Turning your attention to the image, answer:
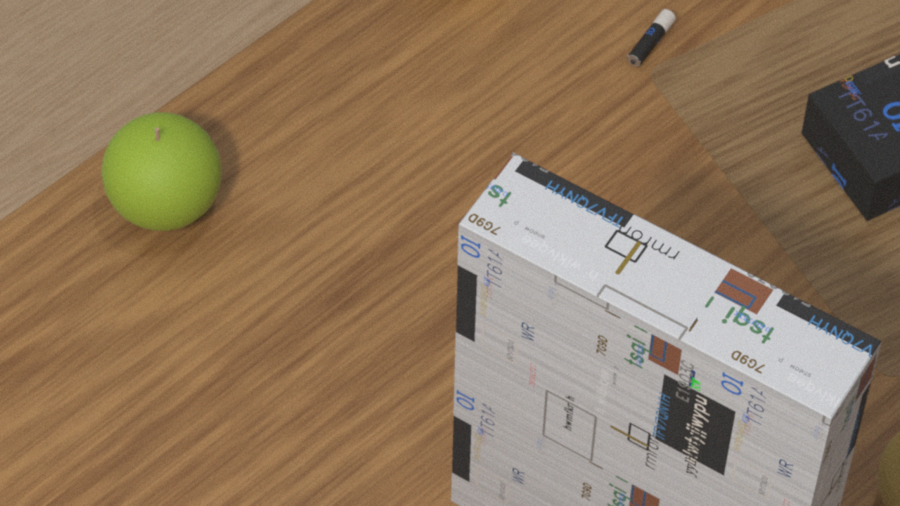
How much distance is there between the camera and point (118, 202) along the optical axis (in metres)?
1.748

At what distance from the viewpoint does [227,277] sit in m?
1.764

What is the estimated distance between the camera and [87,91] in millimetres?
2650

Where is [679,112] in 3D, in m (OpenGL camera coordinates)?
(0.143, 0.087, -1.836)

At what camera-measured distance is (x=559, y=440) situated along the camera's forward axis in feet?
5.101

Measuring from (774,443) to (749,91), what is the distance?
456 mm

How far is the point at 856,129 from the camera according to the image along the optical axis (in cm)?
177.9

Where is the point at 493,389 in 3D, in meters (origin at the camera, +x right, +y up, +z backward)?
(0.023, -0.072, -1.554)

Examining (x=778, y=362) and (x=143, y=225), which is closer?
(x=778, y=362)

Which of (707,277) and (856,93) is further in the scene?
(856,93)

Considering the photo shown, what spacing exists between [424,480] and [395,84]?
11.16 inches

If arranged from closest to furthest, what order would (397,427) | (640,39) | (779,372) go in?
(779,372) → (397,427) → (640,39)

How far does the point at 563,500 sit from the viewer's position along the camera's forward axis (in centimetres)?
160.2

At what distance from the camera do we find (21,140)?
261.9cm

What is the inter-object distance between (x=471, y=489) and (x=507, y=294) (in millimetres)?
215

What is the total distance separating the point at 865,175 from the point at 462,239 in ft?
1.296

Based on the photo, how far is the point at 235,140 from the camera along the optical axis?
182.1cm
